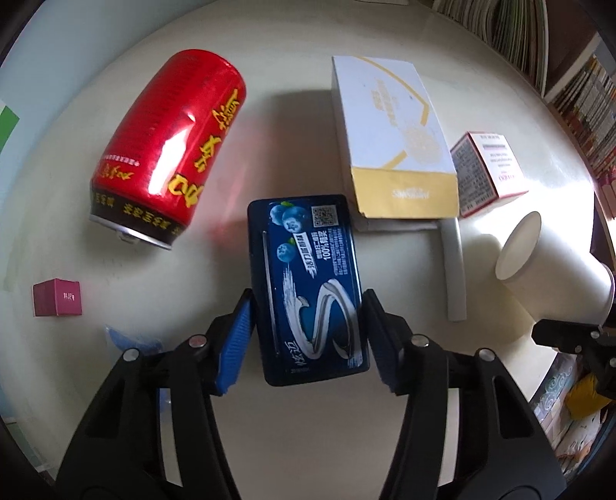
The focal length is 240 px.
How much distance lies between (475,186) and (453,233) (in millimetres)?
33

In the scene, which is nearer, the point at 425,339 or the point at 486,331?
the point at 425,339

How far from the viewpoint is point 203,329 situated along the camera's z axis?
0.370 ft

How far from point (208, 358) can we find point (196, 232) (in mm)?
76

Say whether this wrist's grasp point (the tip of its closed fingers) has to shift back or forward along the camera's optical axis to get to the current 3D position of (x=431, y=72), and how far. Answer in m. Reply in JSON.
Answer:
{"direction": "forward", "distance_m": 0.027}

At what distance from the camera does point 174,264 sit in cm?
11.8

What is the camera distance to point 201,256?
0.120 m

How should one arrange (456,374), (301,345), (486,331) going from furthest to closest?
(486,331) → (301,345) → (456,374)

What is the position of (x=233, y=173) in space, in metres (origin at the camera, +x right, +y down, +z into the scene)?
(-0.044, -0.041, 0.130)

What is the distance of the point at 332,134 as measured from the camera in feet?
0.449

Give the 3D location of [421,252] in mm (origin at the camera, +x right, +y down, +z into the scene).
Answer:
(63, 4, 124)

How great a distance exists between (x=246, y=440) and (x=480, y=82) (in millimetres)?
375

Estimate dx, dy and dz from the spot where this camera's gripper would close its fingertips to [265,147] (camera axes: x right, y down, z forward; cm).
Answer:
(-2.7, -9.3, 0.3)

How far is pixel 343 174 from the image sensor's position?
125 mm

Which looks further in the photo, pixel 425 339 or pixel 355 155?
pixel 355 155

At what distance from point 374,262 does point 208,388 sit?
0.097 metres

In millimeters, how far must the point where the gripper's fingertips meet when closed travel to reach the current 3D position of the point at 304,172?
75

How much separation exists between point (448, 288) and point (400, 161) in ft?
0.254

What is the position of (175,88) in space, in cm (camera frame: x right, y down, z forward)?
(-5.8, -6.7, 7.4)

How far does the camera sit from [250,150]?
0.435 feet

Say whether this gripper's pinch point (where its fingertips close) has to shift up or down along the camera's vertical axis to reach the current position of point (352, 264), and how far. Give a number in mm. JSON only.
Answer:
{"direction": "up", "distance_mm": 26}

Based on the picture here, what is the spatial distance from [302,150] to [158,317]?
0.130m

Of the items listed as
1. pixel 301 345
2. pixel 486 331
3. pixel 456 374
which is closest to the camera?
pixel 456 374

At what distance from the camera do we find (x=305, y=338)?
3.71 inches

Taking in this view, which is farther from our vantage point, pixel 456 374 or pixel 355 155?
pixel 355 155

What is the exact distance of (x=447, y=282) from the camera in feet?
0.394

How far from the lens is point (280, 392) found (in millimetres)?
107
